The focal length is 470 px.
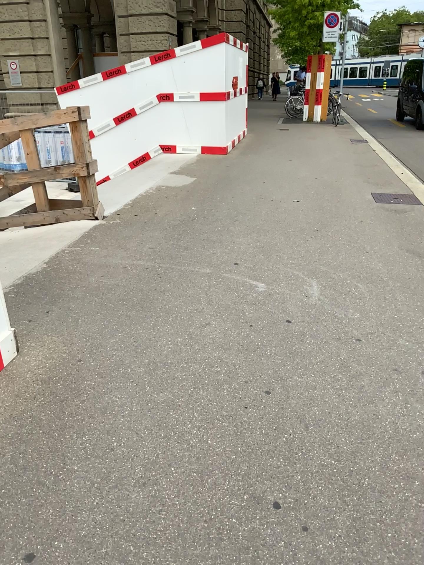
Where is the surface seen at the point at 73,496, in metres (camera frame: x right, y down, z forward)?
(-0.50, 0.77, 1.68)

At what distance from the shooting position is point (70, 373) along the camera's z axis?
2.37 m

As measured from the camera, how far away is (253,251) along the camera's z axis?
13.1 ft

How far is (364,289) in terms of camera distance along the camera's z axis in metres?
3.31

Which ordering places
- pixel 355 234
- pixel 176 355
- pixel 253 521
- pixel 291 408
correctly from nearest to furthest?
pixel 253 521
pixel 291 408
pixel 176 355
pixel 355 234

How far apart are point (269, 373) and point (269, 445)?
20.4 inches

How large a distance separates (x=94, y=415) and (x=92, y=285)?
143 centimetres

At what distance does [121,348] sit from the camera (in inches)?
102

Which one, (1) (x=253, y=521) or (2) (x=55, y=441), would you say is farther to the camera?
(2) (x=55, y=441)

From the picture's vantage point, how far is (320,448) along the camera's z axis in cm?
190

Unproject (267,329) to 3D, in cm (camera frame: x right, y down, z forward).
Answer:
(32, 29, 279)

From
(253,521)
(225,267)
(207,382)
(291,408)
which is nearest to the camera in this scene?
(253,521)

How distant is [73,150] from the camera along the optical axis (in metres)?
4.66

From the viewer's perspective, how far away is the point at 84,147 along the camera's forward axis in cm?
471

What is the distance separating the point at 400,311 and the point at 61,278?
7.76 ft

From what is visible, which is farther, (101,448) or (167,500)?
(101,448)

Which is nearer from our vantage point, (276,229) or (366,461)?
(366,461)

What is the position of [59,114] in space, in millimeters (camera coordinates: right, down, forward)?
(-1490, -1616, 4562)

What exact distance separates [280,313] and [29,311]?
160cm

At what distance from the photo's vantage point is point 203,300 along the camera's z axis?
3131 mm

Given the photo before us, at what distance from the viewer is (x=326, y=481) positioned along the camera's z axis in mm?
1748

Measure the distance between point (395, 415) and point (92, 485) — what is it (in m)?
1.32

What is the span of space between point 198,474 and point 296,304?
1542 mm
